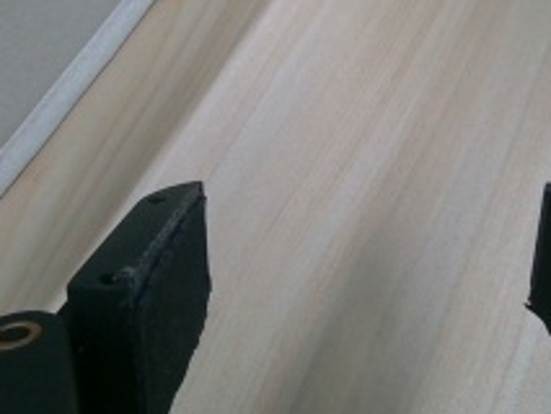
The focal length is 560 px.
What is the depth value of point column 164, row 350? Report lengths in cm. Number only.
7.9
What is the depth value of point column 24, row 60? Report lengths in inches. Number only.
6.6
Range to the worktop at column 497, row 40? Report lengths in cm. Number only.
19.6
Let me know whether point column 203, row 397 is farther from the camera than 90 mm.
yes
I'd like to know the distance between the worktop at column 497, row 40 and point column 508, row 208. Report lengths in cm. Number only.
6.5
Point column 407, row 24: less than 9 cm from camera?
no
